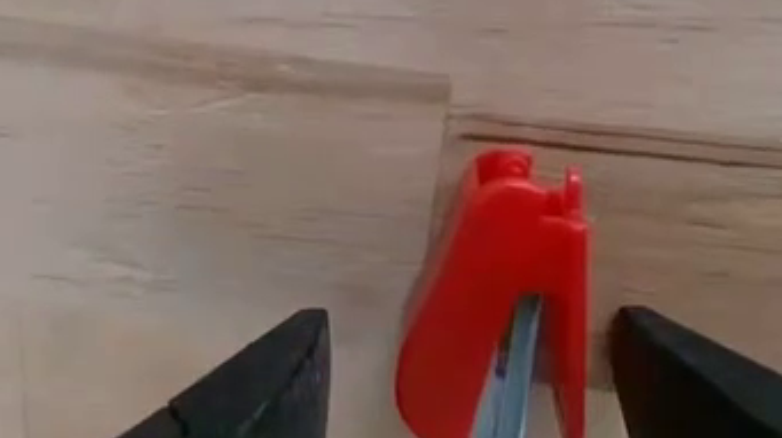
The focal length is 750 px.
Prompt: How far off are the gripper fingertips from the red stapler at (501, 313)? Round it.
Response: 1cm

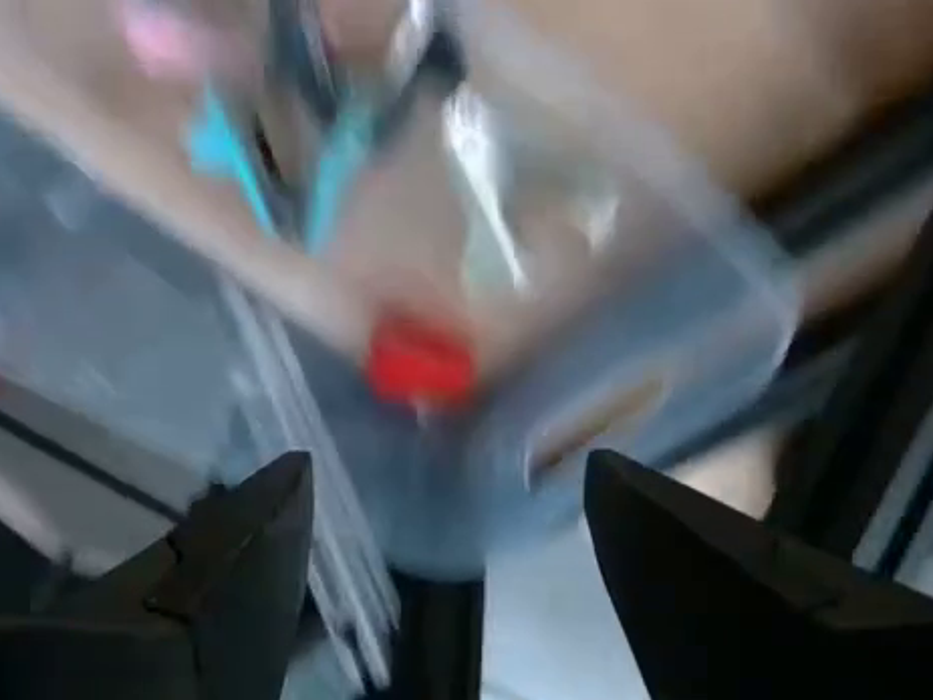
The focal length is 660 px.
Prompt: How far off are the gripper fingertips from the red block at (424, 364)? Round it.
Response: 16cm

